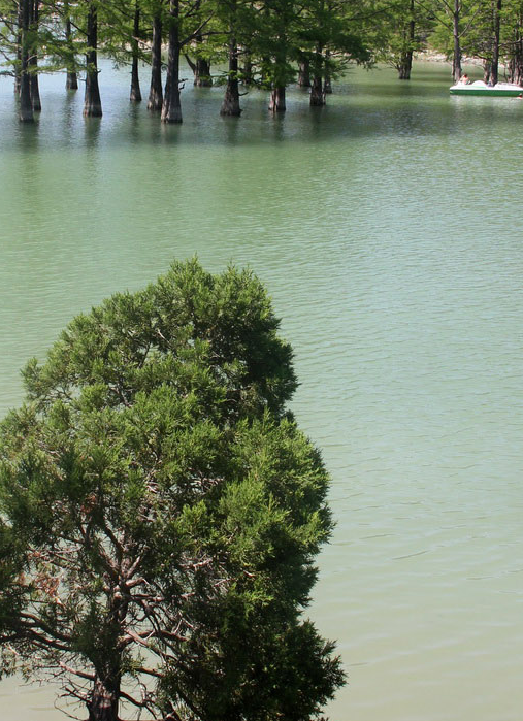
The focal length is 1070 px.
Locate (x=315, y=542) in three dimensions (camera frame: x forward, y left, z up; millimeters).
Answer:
(4911, -238, -823)

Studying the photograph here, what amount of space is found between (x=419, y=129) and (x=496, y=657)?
114 feet

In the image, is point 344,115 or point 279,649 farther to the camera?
point 344,115

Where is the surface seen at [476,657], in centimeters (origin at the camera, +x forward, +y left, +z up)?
(732, -141, -197)

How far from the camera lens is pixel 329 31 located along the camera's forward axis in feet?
146

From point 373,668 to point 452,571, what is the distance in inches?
60.5

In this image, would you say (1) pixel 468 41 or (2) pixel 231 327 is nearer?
(2) pixel 231 327

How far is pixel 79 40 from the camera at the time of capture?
140 ft

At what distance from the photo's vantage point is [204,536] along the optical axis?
482 centimetres

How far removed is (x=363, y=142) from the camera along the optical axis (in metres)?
35.7

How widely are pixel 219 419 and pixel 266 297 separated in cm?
79

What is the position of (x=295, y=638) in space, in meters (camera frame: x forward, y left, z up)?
(4.63, -0.14, -1.19)

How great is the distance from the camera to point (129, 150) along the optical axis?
3218cm

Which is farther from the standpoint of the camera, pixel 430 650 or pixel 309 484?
pixel 430 650

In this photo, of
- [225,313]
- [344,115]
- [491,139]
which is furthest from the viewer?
[344,115]

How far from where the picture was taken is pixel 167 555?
4882 mm

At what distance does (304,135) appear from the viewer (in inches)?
1479

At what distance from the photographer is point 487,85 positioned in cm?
5757

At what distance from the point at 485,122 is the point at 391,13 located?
12.5 meters

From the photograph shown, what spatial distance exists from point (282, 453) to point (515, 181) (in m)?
24.0

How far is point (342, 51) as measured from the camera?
152ft

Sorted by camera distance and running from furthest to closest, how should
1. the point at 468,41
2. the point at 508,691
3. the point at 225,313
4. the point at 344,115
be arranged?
the point at 468,41 → the point at 344,115 → the point at 508,691 → the point at 225,313

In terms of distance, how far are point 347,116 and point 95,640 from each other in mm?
42022
